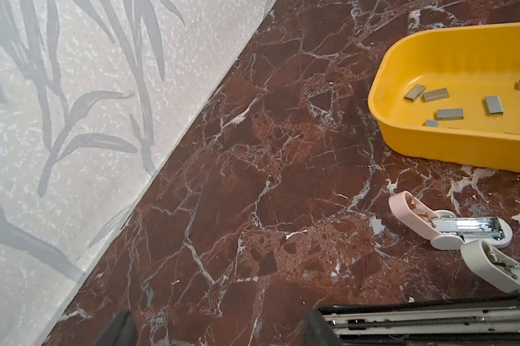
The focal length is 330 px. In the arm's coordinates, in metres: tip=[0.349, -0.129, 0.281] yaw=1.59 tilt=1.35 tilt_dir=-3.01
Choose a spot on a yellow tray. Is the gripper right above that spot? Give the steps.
Yellow tray: pixel (512, 152)
Spot straight below the gripper: below the picture
Offset right in the picture ~ 0.201 m
Offset up in the picture ~ 0.187 m
Picture right, in the arm's axes = (cos(yaw), sin(yaw)) = (cos(1.59), sin(1.59)) = (-0.019, 1.000)
Picture up, in the arm's axes = (-sin(yaw), cos(yaw)) = (-1.000, -0.019)
Move = offset right * picture right + offset up * picture up = 0.201 * (-0.019, 1.000) + 0.187 * (-1.000, -0.019) = (-0.191, 0.197) m
Goal = tip + move = (0.349, -0.129) + (-0.191, 0.197) = (0.158, 0.068) m
Distance to move = sqrt((-0.191)**2 + 0.197**2) = 0.274 m
Lined up (within 0.02 m)? 0.274 >= 0.02, so no
